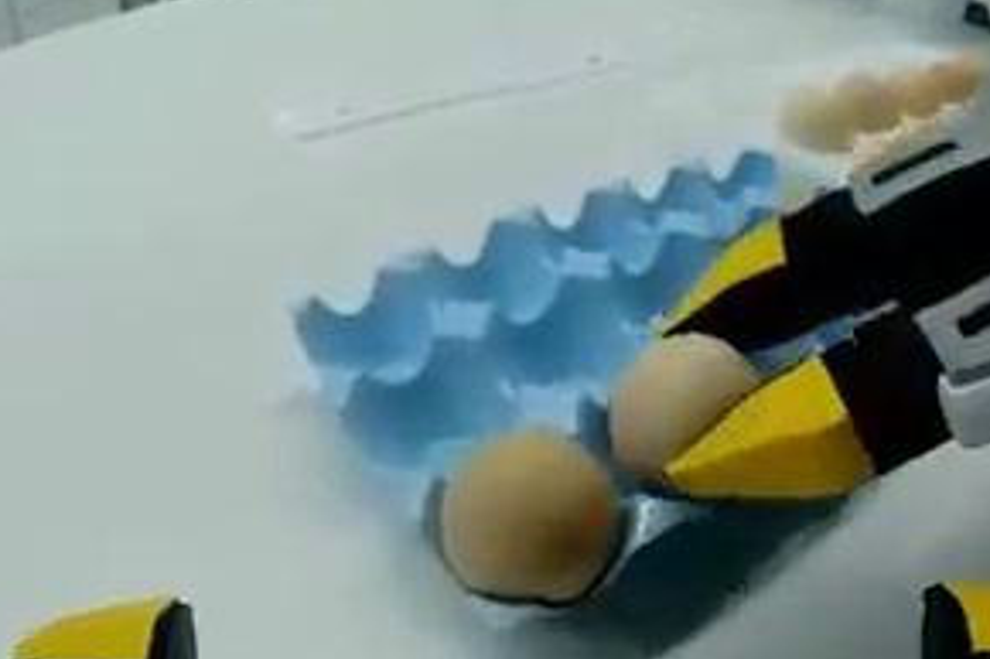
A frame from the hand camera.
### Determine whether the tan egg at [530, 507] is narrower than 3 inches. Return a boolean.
true

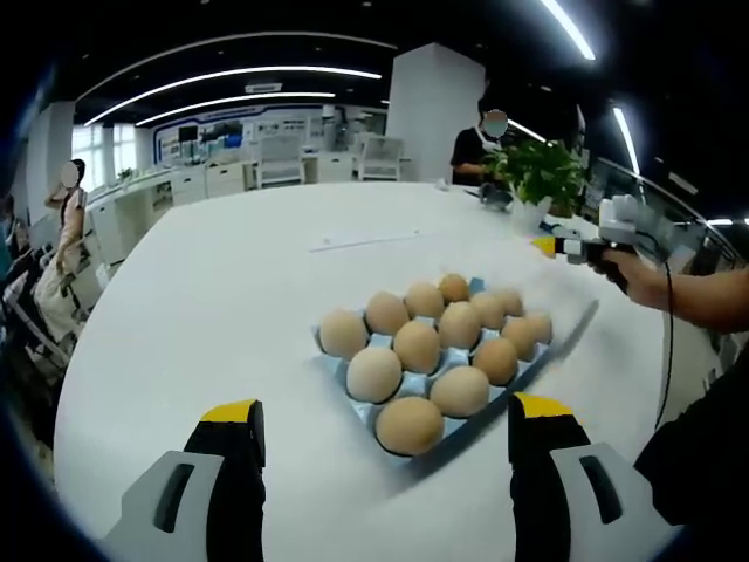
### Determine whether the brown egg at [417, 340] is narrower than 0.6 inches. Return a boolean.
false

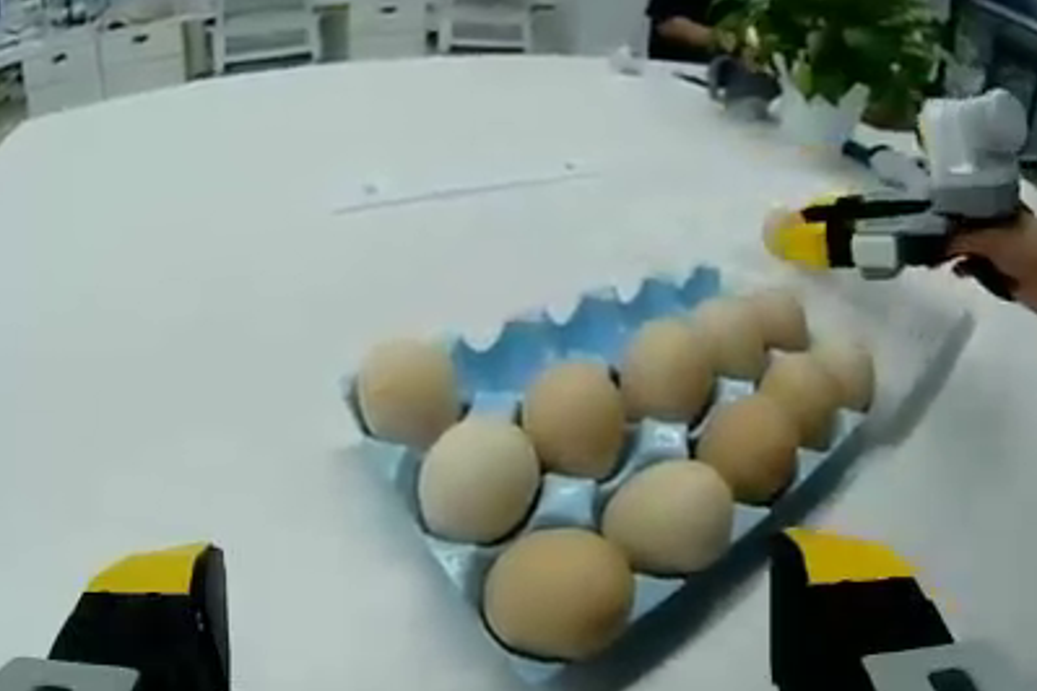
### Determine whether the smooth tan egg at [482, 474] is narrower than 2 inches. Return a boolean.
true

